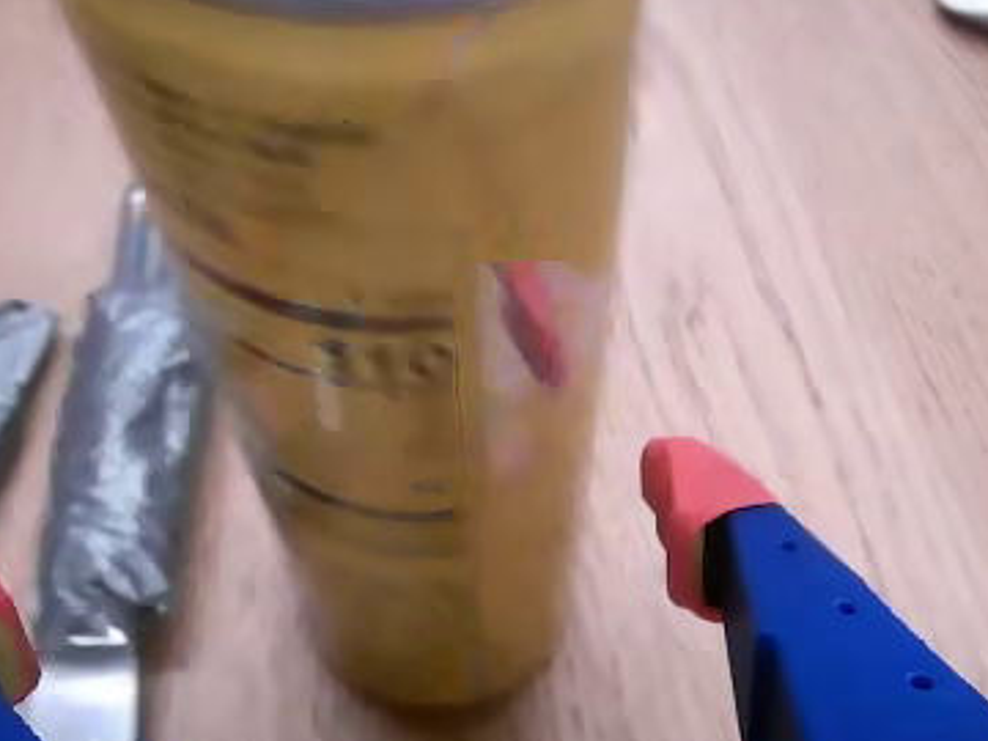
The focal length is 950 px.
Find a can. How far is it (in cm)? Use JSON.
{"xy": [369, 207], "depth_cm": 9.9}
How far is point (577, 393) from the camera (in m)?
0.139
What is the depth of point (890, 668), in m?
0.093
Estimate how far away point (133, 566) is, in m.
0.204
